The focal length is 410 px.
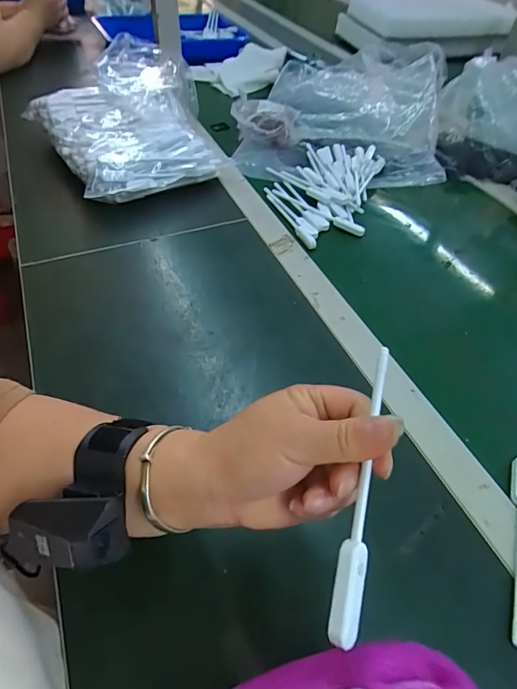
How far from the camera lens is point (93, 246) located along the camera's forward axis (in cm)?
53.1

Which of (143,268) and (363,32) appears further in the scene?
(363,32)

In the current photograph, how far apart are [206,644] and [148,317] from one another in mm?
305

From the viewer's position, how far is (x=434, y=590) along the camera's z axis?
29.2cm

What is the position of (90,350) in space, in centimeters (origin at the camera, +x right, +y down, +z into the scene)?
(-17.5, 0.7, 43.3)

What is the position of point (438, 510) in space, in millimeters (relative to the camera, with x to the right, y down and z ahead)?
(142, 130, 326)

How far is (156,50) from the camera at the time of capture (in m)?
0.708

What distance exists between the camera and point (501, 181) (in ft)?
2.205

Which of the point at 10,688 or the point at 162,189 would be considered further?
the point at 162,189

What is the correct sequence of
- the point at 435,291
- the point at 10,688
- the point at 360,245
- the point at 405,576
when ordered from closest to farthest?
the point at 10,688 → the point at 405,576 → the point at 435,291 → the point at 360,245

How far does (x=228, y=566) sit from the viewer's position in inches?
12.34

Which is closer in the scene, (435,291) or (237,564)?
(237,564)

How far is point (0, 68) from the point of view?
3.375 ft

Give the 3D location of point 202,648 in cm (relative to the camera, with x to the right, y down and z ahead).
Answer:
(-4.0, 21.7, 29.6)

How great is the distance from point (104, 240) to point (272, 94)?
0.564m

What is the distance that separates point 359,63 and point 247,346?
0.862 m

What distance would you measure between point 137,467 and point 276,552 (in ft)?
0.474

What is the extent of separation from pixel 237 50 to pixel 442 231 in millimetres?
741

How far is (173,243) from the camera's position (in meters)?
0.546

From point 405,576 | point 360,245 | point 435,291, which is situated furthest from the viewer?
point 360,245

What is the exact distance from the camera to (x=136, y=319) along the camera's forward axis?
1.498 feet

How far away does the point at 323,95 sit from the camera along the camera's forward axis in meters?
0.850

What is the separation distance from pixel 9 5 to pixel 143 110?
3.027 feet
